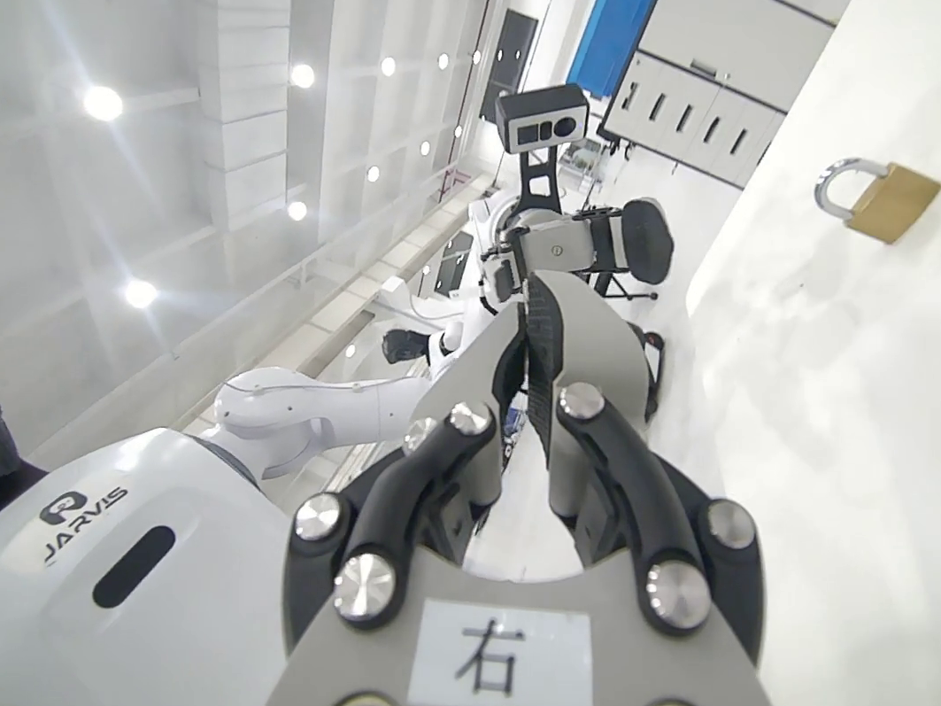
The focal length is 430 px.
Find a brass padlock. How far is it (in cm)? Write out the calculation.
Pixel: (900, 194)
Opposite edges: (859, 230), (887, 165)
Apparent span = sqrt((887 - 859)^2 + (230 - 165)^2) = 71 px
Physical span: about 4.0 cm
Depth = focal length * physical span / apparent span = 430 * 4.0 / 71 = 24.2 cm
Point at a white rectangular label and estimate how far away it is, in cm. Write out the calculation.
Pixel: (479, 658)
Opposite edges: (415, 653), (592, 669)
Apparent span = sqrt((592 - 415)^2 + (669 - 653)^2) = 178 px
Physical span: about 2.2 cm
Depth = focal length * physical span / apparent span = 430 * 2.2 / 178 = 5.3 cm
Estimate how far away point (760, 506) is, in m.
0.29
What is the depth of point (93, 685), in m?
0.25
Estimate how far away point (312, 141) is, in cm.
418.7
